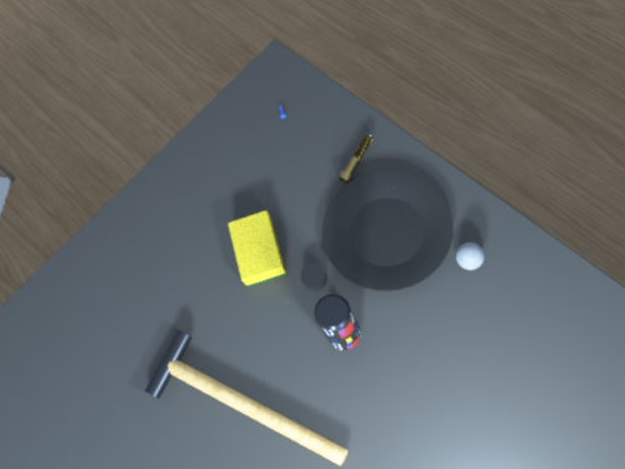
the cylinder near column 314, row 277 z-depth ... 4.0 feet
lens-to-can near column 338, row 322 distance ... 3.5 feet
the plate near column 388, row 230 distance from lens ... 4.1 feet
pixel column 316, row 95 distance from viewpoint ... 4.5 feet
camera depth of pixel column 243, row 248 ... 4.1 feet
depth of the bolt near column 355, row 160 ... 4.2 feet
